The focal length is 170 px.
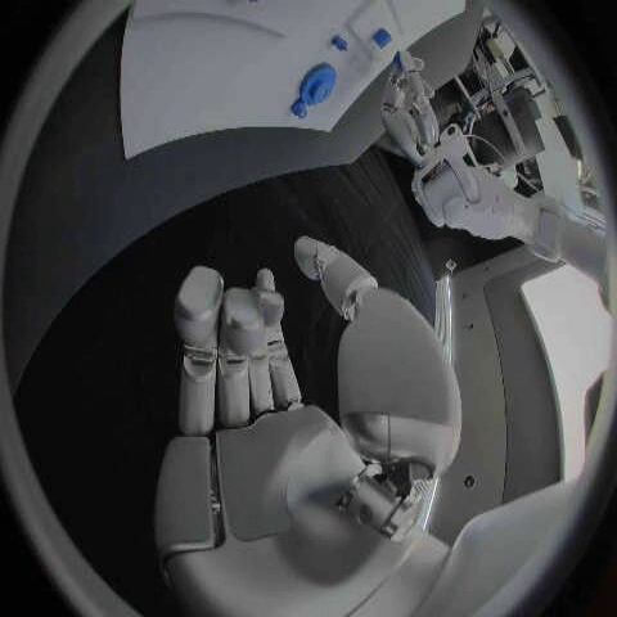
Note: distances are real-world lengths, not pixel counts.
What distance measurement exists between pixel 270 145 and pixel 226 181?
0.310 feet

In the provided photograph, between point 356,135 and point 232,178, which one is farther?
point 356,135

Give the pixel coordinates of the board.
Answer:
(232,77)

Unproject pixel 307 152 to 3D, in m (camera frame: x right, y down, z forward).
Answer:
(0.011, -0.315, 0.370)

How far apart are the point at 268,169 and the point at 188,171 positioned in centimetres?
19.3

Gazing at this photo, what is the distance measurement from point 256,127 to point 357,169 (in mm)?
1605

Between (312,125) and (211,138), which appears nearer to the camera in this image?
(211,138)

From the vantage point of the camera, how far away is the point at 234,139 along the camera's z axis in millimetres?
188

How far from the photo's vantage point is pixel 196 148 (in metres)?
0.153

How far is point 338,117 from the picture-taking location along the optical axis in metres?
0.289

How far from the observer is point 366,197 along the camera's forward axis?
1437 millimetres

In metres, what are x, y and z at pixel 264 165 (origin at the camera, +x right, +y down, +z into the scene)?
(-0.080, -0.232, 0.300)

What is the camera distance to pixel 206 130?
14.1 cm

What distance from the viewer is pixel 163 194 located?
0.555 ft

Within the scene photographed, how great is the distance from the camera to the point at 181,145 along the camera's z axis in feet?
0.440

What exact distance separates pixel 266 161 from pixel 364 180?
5.079 feet

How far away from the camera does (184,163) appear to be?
158 mm
